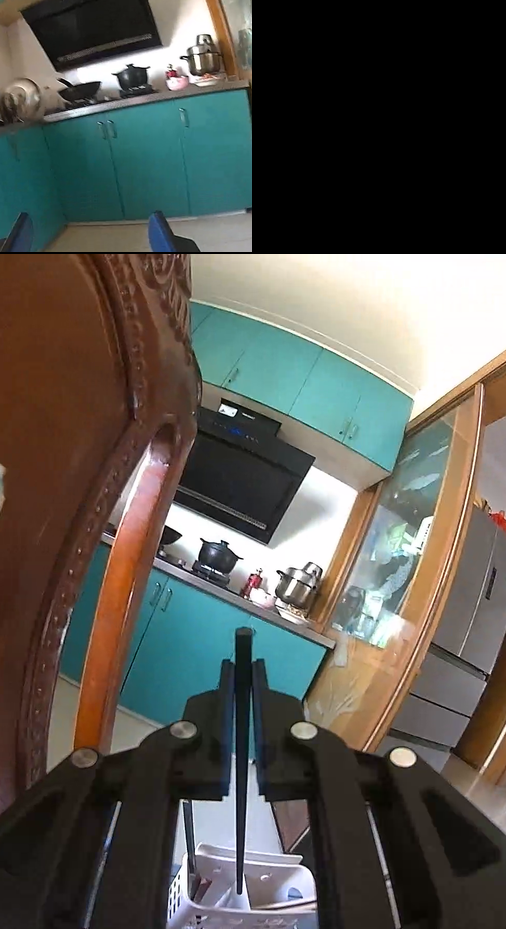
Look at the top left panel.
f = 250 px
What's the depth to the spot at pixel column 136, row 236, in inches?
55.5 inches

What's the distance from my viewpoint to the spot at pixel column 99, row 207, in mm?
1585 millimetres

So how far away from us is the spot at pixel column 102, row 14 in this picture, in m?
1.689 metres

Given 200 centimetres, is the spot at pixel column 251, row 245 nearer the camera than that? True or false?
True

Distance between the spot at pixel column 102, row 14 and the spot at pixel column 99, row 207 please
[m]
1.338 metres

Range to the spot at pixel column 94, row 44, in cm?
185.0 centimetres

